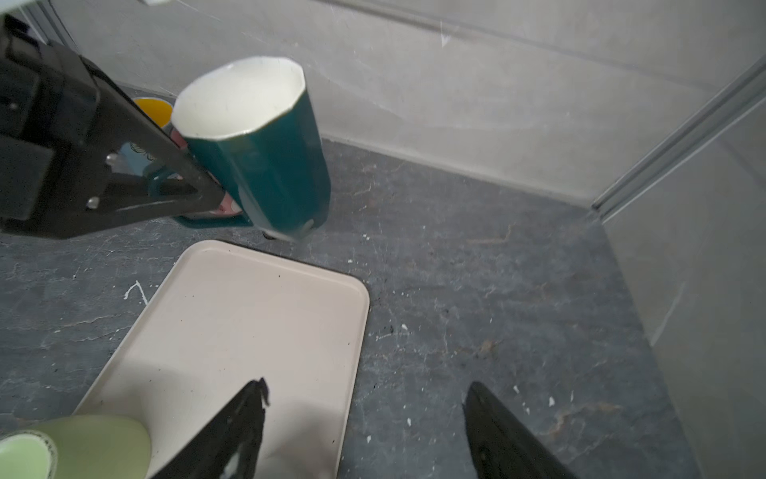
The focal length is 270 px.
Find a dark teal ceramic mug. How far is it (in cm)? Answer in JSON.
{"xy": [259, 170], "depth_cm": 16.1}
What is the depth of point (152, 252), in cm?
38.5
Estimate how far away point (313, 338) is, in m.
0.35
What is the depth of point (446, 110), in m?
0.52
